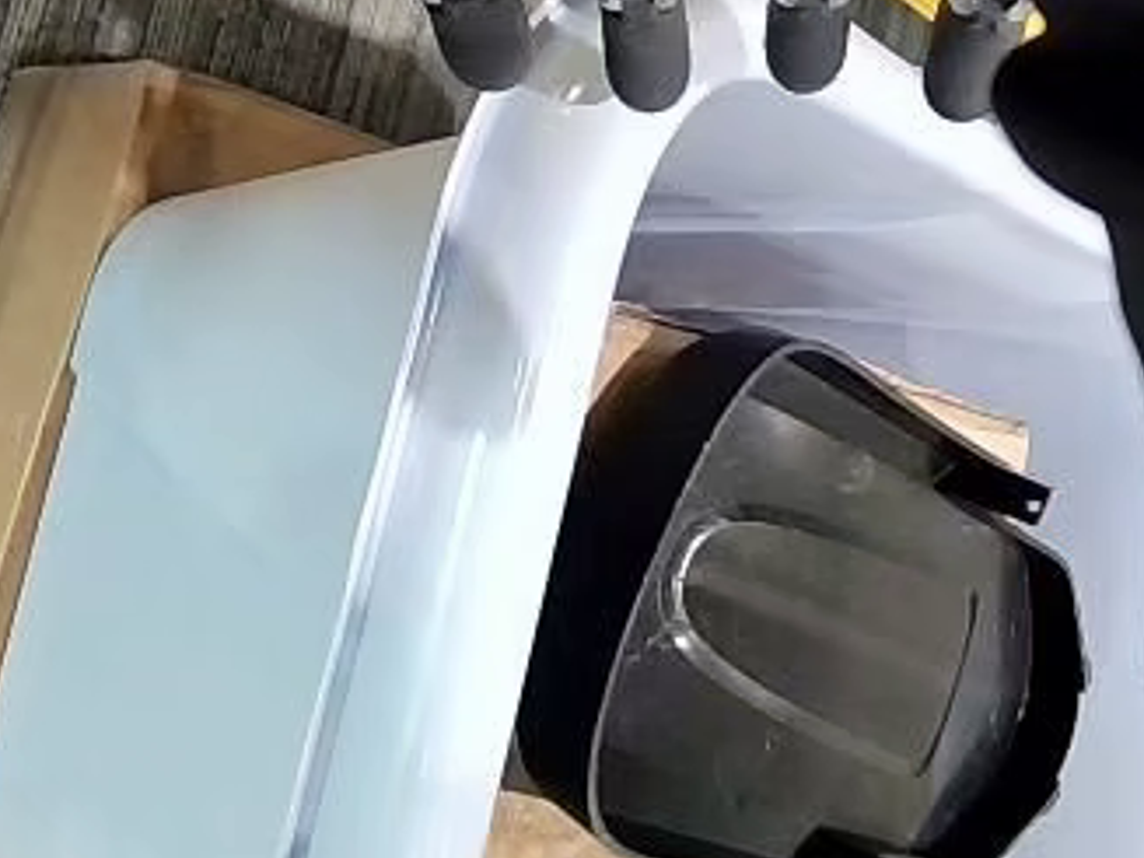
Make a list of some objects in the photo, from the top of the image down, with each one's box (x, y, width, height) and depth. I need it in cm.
black plastic part: [766, 0, 84, 95], 15.9 cm
black plastic part: [602, 4, 87, 108], 15.5 cm

